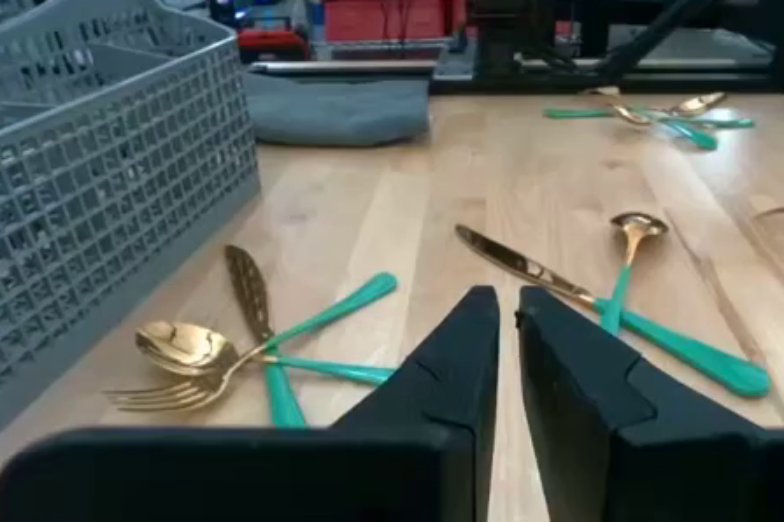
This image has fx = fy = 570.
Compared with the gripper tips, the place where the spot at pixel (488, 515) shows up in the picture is lower.
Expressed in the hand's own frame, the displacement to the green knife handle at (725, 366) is 125 millimetres right, 120 millimetres down and 152 millimetres forward.
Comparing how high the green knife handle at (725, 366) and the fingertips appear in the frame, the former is lower.
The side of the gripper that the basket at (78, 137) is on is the left.
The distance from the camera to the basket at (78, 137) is 297 millimetres.
